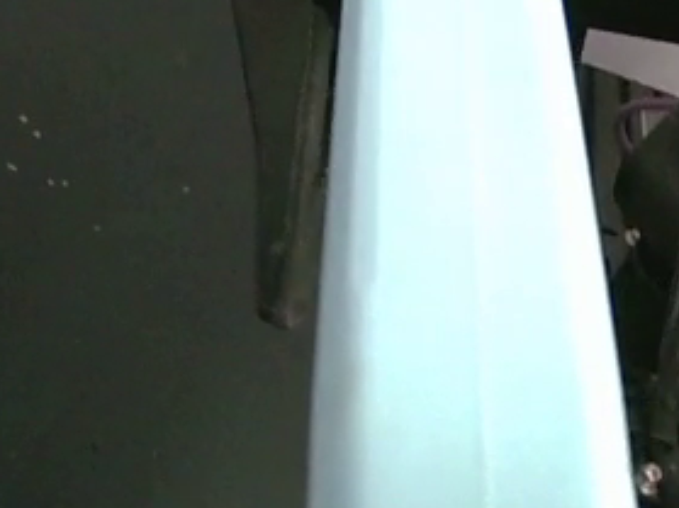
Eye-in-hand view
real distance the spot at pixel 237,351 to the spot at pixel 424,205: 38.7 centimeters
the spot at pixel 543,76 camera depth: 7.6 centimeters
depth at the spot at pixel 631,74: 74.3 centimeters
closer to viewer the spot at pixel 178,494 vs the spot at pixel 424,205: the spot at pixel 424,205
